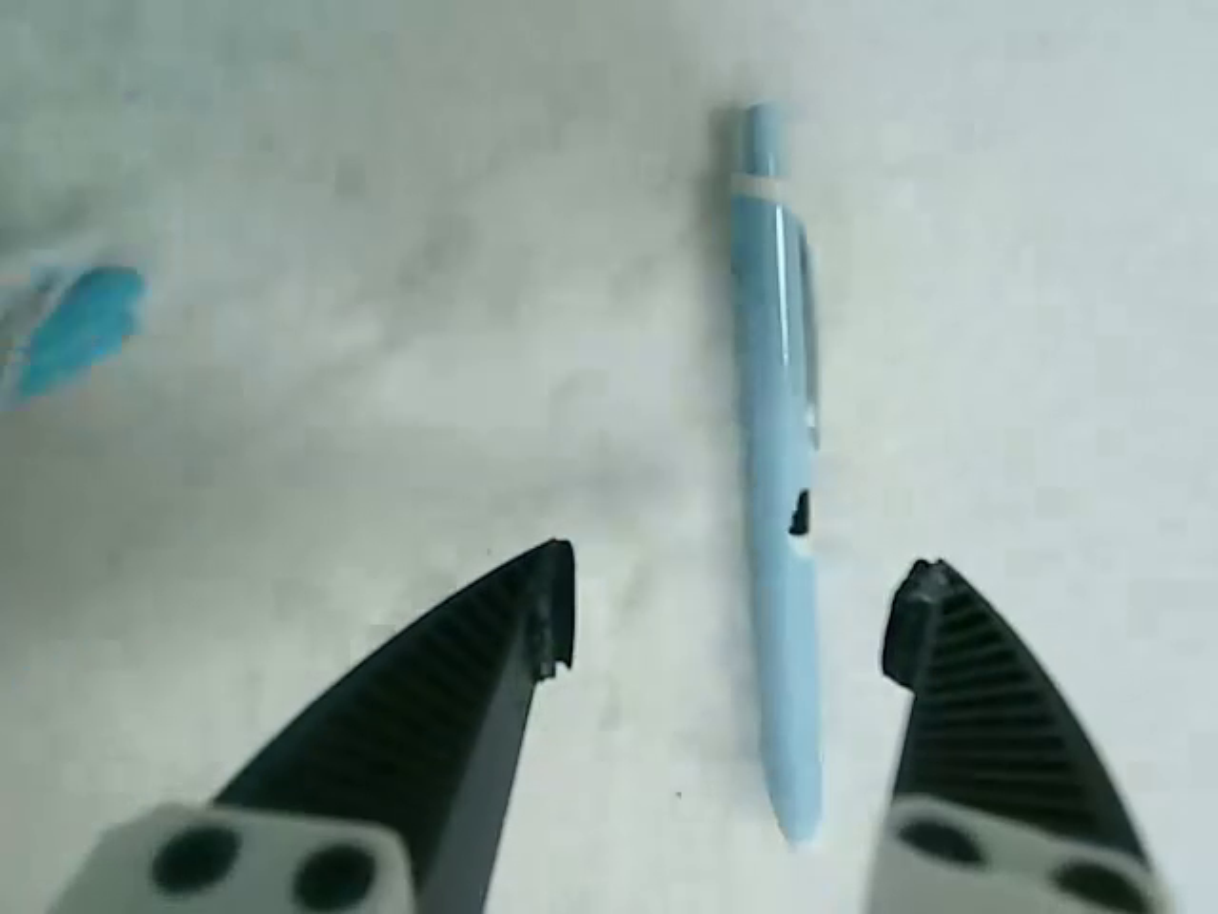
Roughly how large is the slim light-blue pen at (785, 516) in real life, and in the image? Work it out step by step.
Physical size ~ 14.6 cm
Edges: (760, 105), (805, 841)
Size in pixels = sqrt((805 - 760)**2 + (841 - 105)**2) = 737 px
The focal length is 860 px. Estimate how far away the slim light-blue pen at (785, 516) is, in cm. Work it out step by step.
Distance = focal length * physical size / size in pixels = 860 * 14.6 / 737 = 17.0 cm
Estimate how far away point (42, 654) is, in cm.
16.7
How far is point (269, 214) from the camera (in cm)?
14.4
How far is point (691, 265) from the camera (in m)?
0.15
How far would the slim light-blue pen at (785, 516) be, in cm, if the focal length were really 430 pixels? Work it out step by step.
Distance = focal length * physical size / size in pixels = 430 * 14.6 / 737 = 8.5 cm
